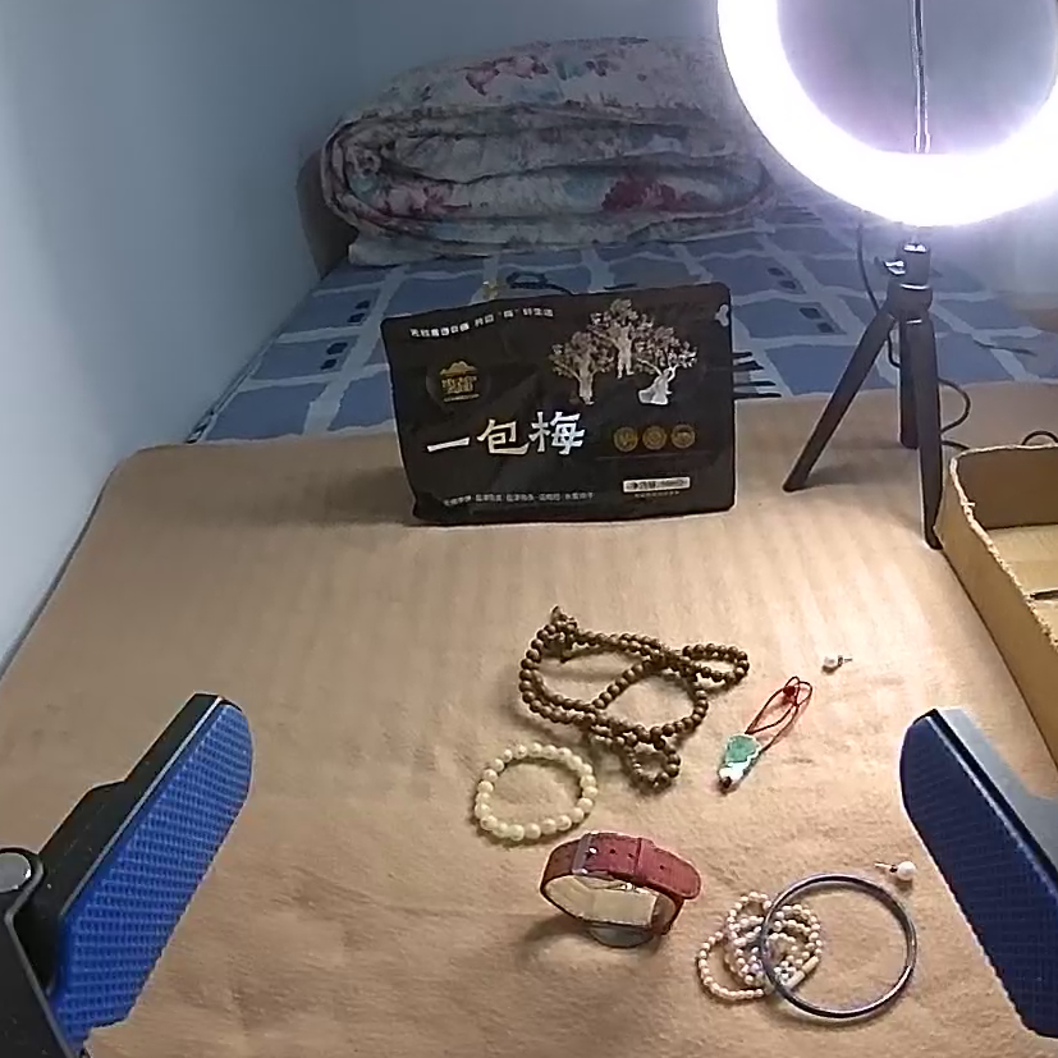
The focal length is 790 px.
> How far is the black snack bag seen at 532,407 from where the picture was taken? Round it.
It's roughly 55 centimetres from the lens.
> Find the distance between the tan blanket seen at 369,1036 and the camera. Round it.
Depth: 26 centimetres.
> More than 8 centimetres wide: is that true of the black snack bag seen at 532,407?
yes
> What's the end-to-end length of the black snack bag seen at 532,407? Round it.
It measures roughly 24 centimetres.
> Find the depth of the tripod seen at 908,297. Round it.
I'd estimate 49 centimetres.
